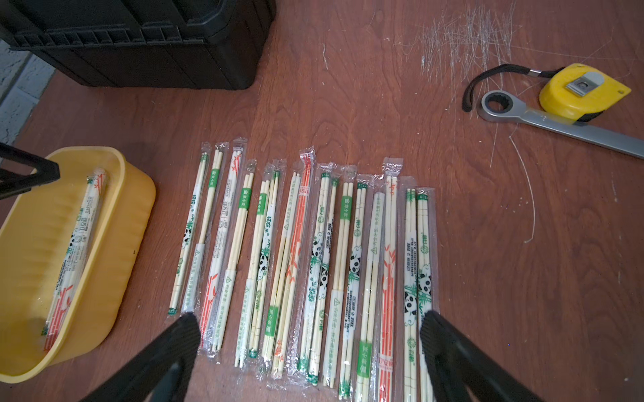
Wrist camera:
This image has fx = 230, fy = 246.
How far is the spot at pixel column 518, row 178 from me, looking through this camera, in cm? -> Approximately 24.9 centimetres.
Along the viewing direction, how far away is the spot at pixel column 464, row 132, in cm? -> Maybe 27.5 centimetres.
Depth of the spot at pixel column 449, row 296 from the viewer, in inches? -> Close to 8.8 inches.
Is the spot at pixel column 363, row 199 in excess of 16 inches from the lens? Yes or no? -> no
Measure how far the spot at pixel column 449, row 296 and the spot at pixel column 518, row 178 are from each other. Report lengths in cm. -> 14.6 centimetres
